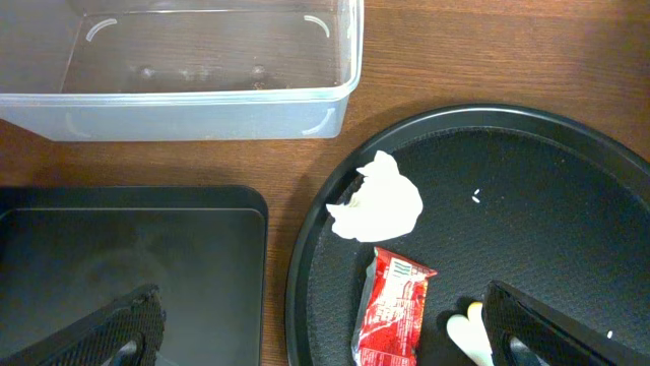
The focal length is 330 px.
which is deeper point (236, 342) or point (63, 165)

Point (63, 165).

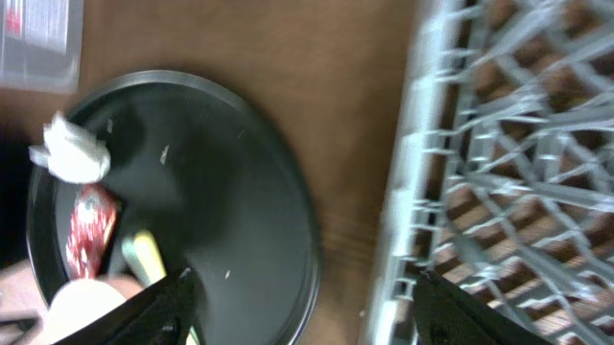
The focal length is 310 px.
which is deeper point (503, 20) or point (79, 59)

Point (79, 59).

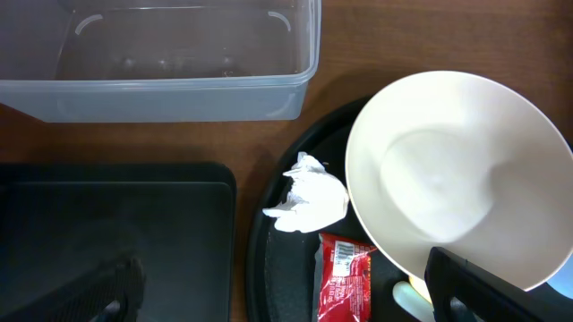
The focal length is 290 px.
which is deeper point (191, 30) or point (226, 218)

Point (191, 30).

